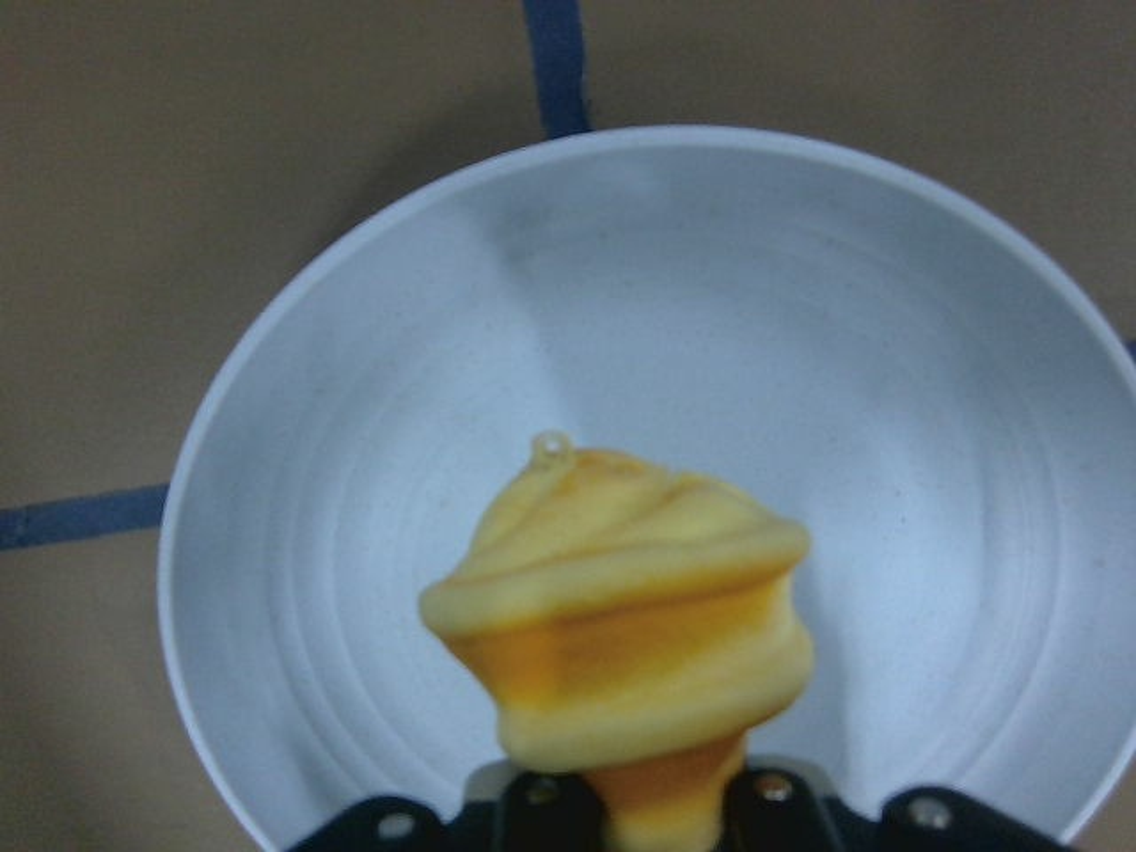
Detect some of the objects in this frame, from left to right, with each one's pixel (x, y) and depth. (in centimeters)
- blue tape strip: [75, 519]; 18.9 cm
- blue tape strip: [554, 31]; 15.3 cm
- white bowl: [847, 339]; 17.0 cm

